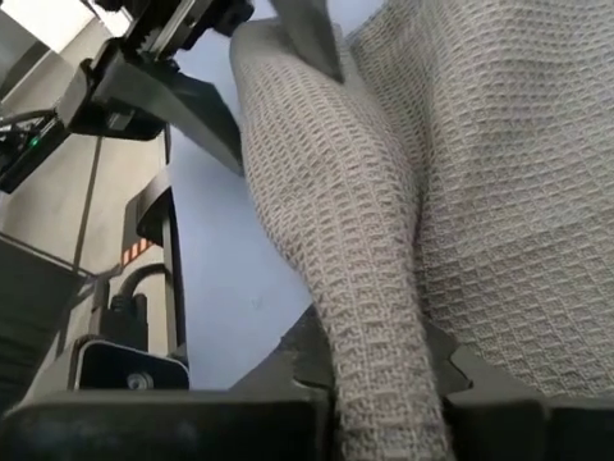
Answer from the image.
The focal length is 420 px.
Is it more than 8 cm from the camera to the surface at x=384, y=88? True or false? True
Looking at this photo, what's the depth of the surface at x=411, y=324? Approximately 7.3 cm
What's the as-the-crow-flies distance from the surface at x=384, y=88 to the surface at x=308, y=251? Approximately 10.9 cm
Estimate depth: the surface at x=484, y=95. Approximately 12.8 cm
